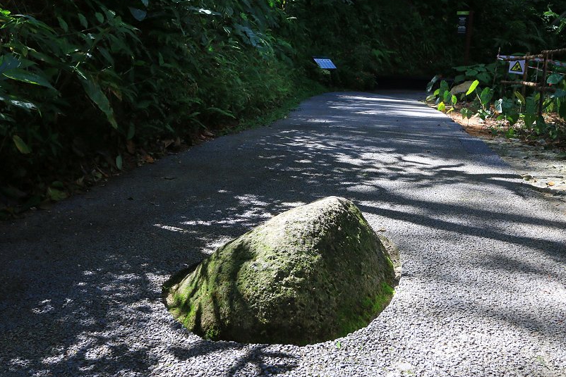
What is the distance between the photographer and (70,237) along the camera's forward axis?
10.6 ft

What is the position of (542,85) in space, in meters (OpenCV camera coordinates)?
(3.87, -1.54, 7.83)

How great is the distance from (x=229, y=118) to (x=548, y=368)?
6153mm

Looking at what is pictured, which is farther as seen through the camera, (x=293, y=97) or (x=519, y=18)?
(x=519, y=18)

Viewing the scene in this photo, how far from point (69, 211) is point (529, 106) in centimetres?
708

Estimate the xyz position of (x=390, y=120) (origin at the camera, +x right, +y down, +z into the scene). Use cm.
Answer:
(188, -120, 938)

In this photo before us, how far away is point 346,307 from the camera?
7.50 feet

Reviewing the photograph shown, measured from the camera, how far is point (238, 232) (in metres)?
3.36

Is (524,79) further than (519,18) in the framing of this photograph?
No

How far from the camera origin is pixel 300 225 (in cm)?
246

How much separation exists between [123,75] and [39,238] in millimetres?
2049

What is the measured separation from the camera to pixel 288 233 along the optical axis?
95.6 inches

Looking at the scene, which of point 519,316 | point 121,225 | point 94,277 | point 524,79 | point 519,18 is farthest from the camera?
point 519,18

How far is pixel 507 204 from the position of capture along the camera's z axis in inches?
158

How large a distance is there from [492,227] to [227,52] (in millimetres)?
5340

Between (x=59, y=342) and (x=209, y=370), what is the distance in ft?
2.03

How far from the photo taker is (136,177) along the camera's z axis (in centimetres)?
458

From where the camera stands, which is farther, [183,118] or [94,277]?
[183,118]

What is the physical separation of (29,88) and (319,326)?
2.52 metres

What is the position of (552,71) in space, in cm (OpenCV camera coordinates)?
(501, -218, 975)

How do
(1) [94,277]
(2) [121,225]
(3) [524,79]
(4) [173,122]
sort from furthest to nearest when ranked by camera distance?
(3) [524,79]
(4) [173,122]
(2) [121,225]
(1) [94,277]

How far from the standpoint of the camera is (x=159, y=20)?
5.20 m

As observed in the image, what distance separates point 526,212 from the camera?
383cm
